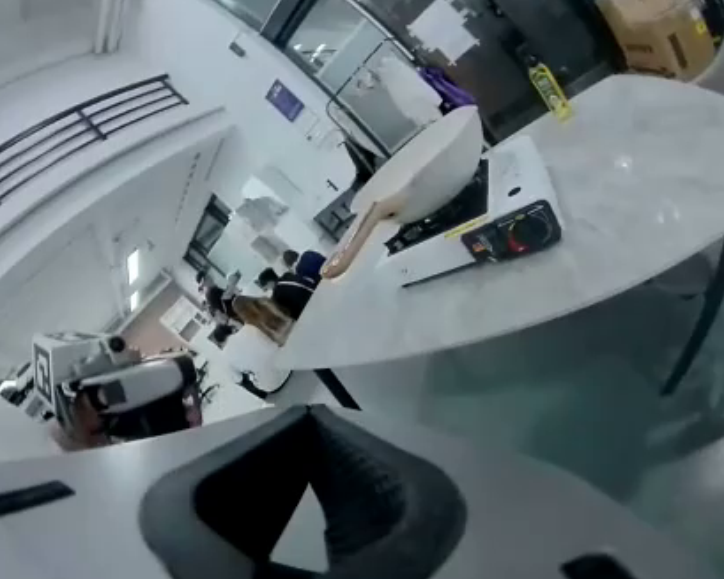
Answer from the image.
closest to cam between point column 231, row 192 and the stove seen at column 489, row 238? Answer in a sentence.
When point column 231, row 192 and the stove seen at column 489, row 238 are compared by distance to the camera, the closer is the stove seen at column 489, row 238.

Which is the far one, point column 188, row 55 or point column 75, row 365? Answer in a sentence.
Comparing point column 188, row 55 with point column 75, row 365, the object at greater depth is point column 188, row 55.

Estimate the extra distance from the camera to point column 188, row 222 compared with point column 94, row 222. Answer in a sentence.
Point column 188, row 222 sits deeper in the scene than point column 94, row 222, by 7.5 feet.

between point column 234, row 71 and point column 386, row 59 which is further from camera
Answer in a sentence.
Checking point column 234, row 71 against point column 386, row 59, the farther from the camera turns out to be point column 234, row 71.

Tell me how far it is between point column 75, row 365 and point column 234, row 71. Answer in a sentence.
The distance from point column 75, row 365 to point column 234, row 71 is 11.7 feet.

